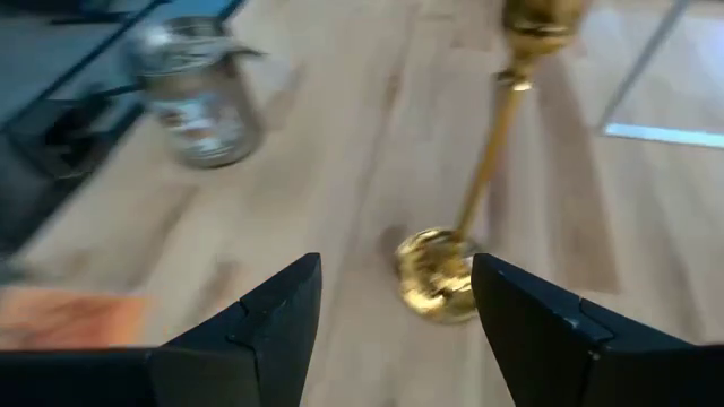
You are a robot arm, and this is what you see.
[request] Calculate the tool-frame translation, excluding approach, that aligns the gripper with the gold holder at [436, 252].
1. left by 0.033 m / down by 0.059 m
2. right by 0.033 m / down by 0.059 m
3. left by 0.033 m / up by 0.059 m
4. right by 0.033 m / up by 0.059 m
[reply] 2
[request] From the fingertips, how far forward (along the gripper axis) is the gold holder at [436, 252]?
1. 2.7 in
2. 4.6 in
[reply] 2
